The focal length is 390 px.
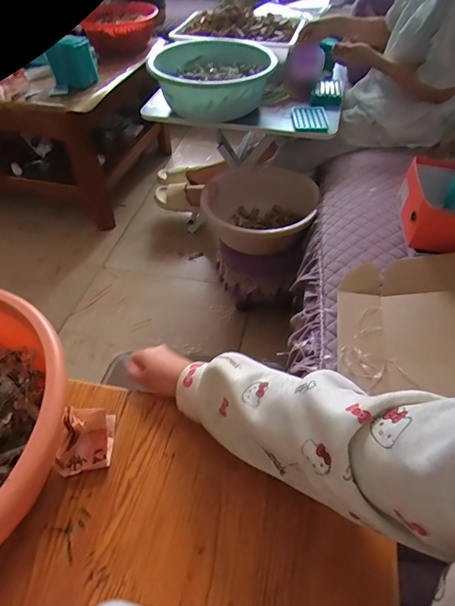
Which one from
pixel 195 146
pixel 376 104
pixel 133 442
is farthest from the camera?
pixel 195 146

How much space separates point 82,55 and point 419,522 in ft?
5.102

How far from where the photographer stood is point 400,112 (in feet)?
3.819

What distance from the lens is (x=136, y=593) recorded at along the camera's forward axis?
1.287ft

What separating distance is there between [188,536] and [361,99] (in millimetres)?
1255

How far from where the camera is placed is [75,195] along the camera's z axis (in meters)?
1.564

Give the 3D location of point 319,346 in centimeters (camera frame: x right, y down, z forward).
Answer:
(16.5, 7.8, 70.6)

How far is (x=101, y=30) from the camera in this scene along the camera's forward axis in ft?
5.184

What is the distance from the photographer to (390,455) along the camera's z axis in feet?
0.909

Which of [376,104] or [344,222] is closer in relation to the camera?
[344,222]

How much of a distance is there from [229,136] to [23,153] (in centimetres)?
86.5

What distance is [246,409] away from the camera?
411mm

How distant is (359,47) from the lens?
3.457 feet

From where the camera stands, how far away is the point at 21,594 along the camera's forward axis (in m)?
0.400

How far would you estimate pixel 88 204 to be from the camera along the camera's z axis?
61.91 inches

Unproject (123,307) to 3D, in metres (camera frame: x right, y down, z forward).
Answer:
(-0.343, 0.014, 1.290)

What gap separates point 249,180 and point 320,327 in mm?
753

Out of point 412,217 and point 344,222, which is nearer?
point 412,217

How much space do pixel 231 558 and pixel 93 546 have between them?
14.9cm

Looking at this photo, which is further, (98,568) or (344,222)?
(344,222)

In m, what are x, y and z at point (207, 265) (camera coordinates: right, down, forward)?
(-0.076, -0.143, 1.515)

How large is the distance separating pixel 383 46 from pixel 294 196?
54.3cm

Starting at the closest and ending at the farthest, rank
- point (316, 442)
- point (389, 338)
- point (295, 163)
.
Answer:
1. point (316, 442)
2. point (389, 338)
3. point (295, 163)
